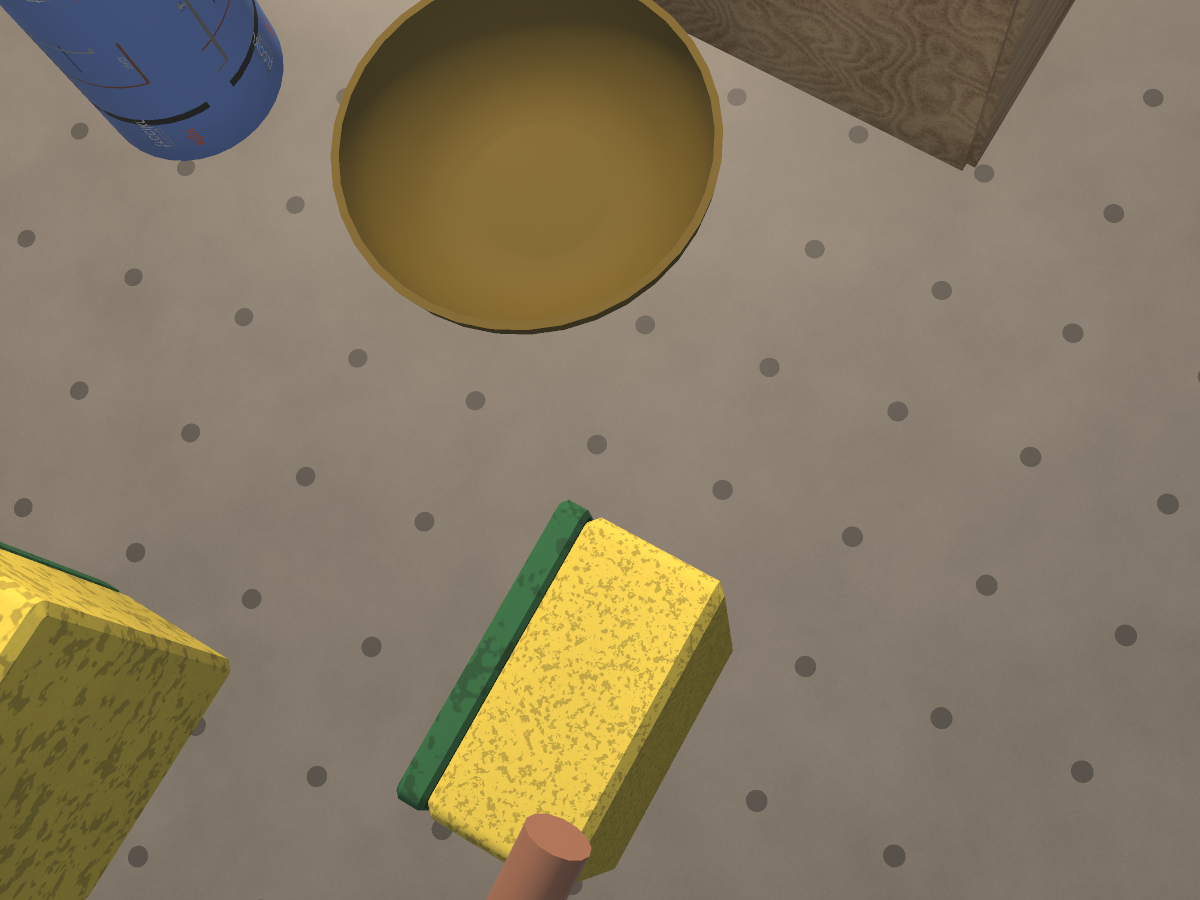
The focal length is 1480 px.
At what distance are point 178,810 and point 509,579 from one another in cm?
14.4

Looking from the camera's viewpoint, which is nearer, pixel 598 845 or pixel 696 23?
pixel 598 845

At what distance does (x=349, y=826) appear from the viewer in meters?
0.520

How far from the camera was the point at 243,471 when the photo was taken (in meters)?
0.556

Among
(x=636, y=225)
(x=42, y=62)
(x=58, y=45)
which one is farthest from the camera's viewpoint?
(x=42, y=62)

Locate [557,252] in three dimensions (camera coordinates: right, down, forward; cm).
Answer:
(-1.6, -7.5, 56.0)

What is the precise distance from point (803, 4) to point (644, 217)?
9.7 cm

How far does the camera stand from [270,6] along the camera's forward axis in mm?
603

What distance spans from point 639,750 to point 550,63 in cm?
37.0

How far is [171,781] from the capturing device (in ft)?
1.740

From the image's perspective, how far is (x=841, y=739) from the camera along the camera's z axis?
51.0cm

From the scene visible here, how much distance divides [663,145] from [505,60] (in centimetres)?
7.1

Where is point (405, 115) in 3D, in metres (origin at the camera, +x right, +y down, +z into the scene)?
(-0.074, -0.127, 0.563)

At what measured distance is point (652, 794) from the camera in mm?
341

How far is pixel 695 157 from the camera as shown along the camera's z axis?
542mm

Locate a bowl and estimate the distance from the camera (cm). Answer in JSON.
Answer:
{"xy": [527, 157], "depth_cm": 57.0}

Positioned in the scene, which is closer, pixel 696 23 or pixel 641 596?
pixel 641 596

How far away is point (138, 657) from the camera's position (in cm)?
30.1
